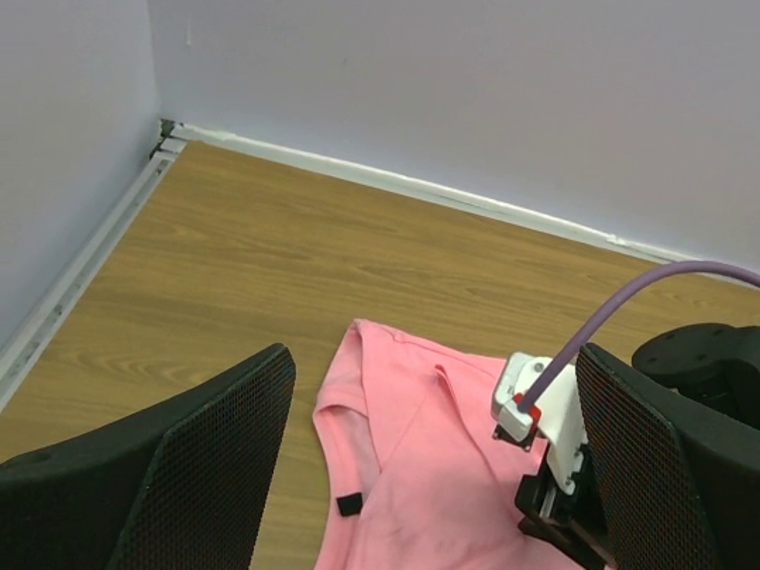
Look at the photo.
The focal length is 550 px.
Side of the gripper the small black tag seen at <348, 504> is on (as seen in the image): left
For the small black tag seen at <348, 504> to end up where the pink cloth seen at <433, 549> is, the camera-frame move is 6 centimetres right, 3 centimetres down and 0 centimetres back.
